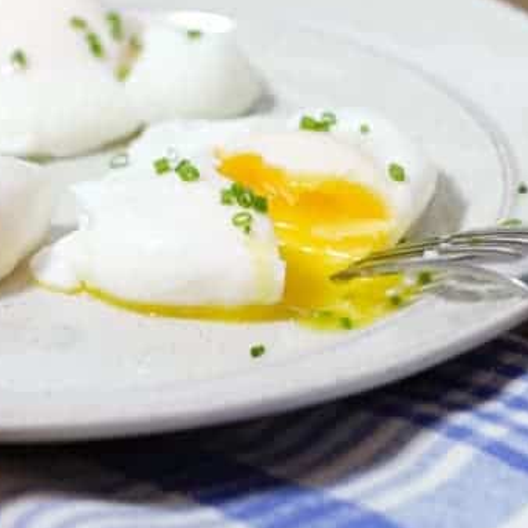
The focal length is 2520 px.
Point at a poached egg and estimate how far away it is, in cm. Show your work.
Location: (246, 217)
Edge pixels: (33, 260), (435, 183)
Size in the image = √((435 − 33)² + (260 − 183)²) = 409 px
Physical size ≈ 9.0 cm
Distance = focal length × physical size / size in the image = 2520 × 9.0 / 409 = 55.5 cm
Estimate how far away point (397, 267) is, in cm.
52.9
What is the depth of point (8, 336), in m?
0.530
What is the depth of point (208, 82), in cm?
62.4
